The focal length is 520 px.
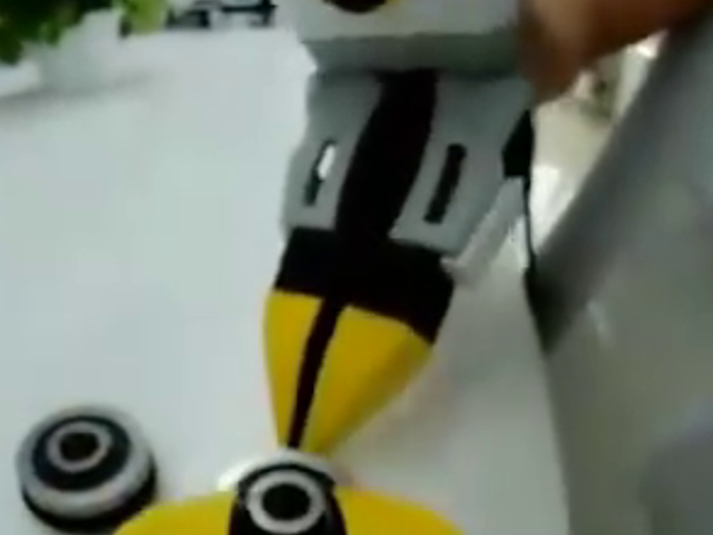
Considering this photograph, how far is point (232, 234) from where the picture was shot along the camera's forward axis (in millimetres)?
296

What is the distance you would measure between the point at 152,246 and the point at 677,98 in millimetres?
295

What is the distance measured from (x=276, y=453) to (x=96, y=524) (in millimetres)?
56

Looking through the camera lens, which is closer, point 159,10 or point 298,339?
point 298,339

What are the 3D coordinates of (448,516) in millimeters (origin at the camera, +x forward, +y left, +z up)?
(145, -31, -76)

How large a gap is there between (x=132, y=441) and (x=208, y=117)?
1.542 feet

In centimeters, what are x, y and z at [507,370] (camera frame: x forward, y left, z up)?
(20.7, -6.4, -4.3)

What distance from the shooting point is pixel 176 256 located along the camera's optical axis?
0.270 m

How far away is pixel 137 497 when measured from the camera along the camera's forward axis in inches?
5.00

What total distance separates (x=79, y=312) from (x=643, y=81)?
0.311 meters

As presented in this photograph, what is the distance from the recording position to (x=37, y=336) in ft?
0.650

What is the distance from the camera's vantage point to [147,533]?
81mm

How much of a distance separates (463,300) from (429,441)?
9.4 cm

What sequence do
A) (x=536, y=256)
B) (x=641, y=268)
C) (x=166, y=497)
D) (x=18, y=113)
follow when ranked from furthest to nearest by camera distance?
(x=18, y=113)
(x=536, y=256)
(x=641, y=268)
(x=166, y=497)

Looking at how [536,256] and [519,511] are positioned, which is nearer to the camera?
[519,511]

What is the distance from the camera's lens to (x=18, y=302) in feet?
0.717

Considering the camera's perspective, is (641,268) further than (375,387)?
Yes

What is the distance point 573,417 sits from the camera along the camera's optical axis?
209 mm

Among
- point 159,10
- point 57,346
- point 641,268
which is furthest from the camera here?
point 159,10

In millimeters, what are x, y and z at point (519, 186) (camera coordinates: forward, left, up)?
(145, -48, 23)

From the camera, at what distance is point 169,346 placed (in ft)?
0.670

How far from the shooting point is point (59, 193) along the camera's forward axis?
339 millimetres

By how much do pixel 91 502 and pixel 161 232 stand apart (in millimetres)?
203
